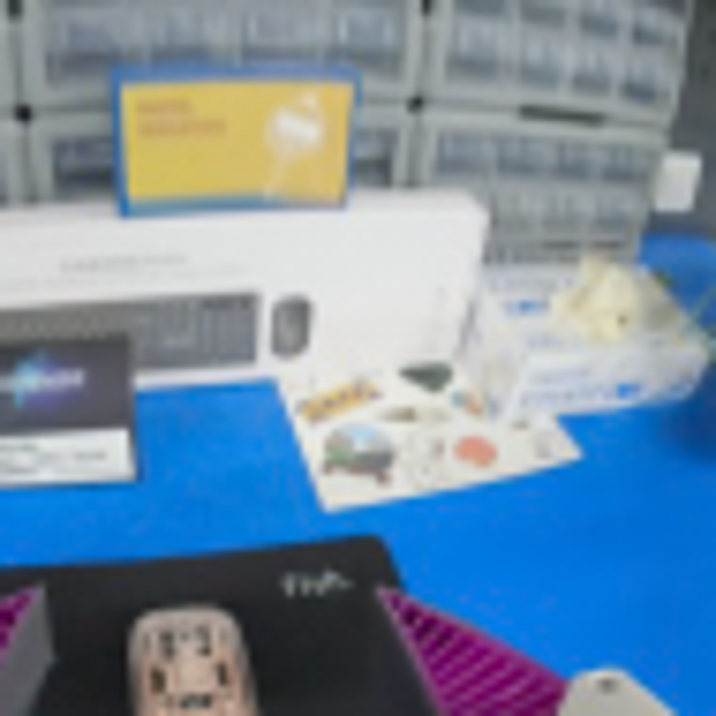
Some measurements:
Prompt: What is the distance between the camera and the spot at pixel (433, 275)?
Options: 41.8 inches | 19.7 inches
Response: 19.7 inches

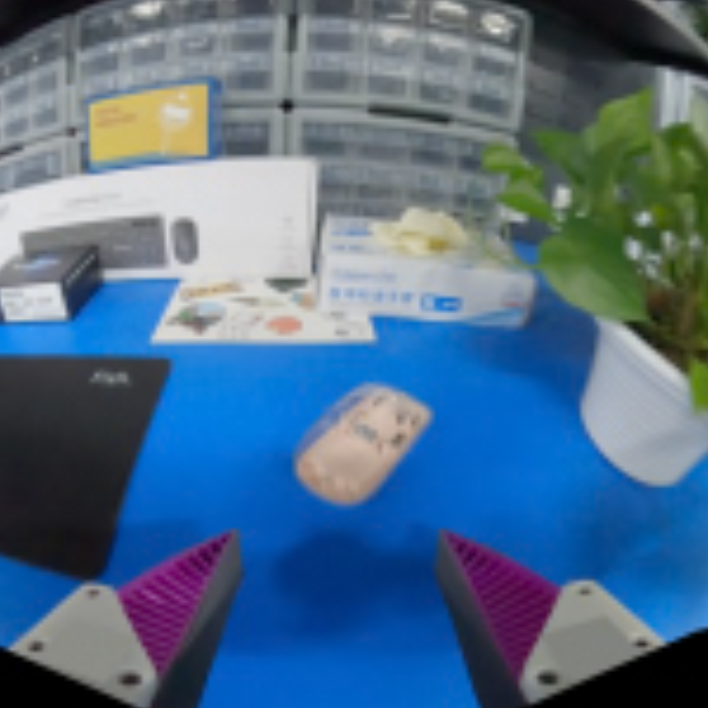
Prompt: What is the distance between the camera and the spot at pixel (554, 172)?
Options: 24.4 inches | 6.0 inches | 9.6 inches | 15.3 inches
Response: 24.4 inches

